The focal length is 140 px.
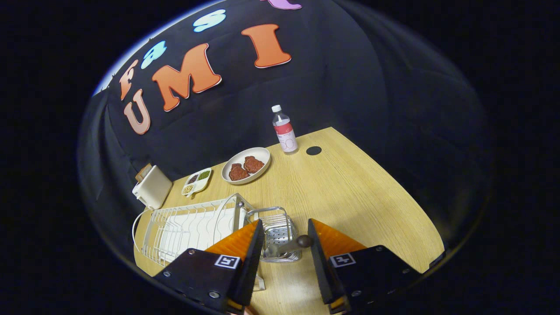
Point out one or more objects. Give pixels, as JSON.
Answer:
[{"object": "basket", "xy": [275, 232]}]

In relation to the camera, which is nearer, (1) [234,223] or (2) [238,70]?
(1) [234,223]

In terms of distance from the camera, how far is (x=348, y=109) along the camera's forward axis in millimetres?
533

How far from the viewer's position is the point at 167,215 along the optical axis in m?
0.382

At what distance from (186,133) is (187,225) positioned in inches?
19.61

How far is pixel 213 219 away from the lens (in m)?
0.321

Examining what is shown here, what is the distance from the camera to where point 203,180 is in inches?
19.23

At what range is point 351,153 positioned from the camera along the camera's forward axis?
1.254 feet

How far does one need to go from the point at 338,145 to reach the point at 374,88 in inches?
13.54

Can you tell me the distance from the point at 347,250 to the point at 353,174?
27.4cm

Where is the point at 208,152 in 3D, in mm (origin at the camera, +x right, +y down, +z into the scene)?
(-380, -64, 649)

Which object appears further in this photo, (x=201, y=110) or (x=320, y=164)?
(x=201, y=110)

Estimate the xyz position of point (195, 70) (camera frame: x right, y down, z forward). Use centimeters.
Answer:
(-37.5, -45.3, 39.2)

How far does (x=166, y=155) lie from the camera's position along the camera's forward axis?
0.638m

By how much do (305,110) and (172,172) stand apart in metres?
0.883

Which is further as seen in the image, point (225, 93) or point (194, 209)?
point (225, 93)

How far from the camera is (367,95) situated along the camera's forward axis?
0.454 m

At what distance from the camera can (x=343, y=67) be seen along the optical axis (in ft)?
1.390
